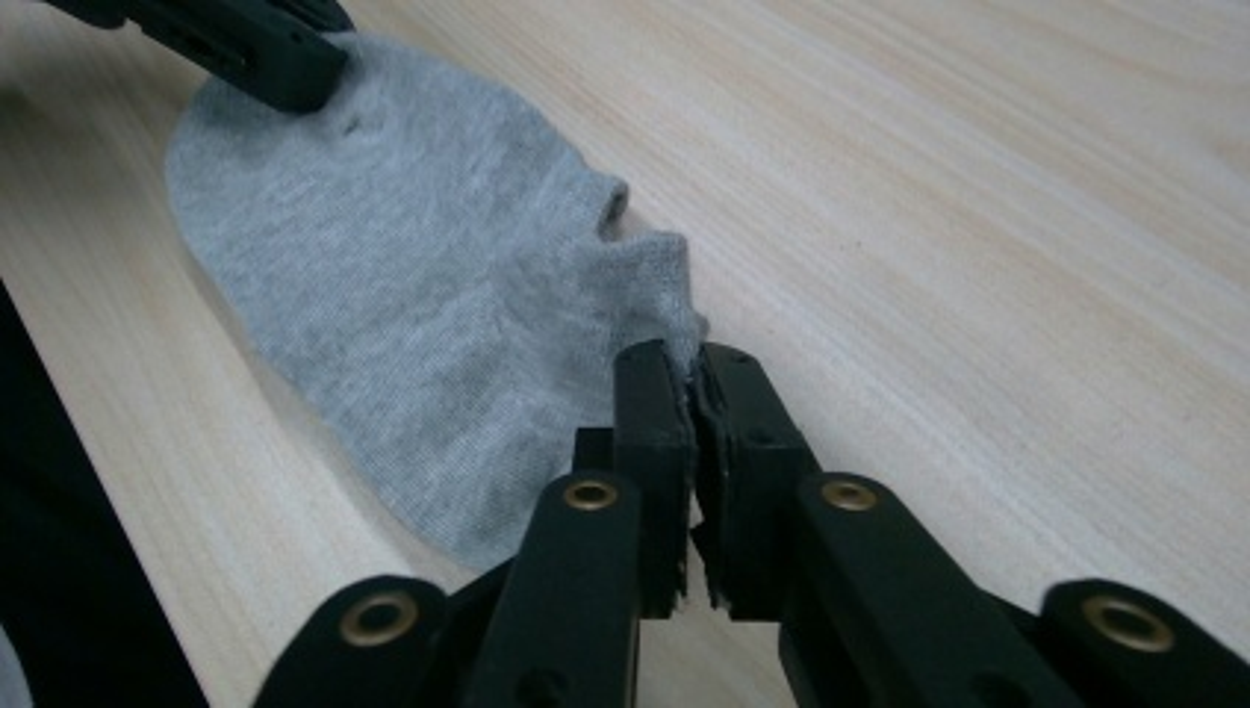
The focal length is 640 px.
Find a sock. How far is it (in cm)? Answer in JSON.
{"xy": [396, 219], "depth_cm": 15.7}
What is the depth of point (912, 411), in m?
0.132
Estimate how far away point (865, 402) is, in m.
0.133
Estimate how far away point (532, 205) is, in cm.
14.4
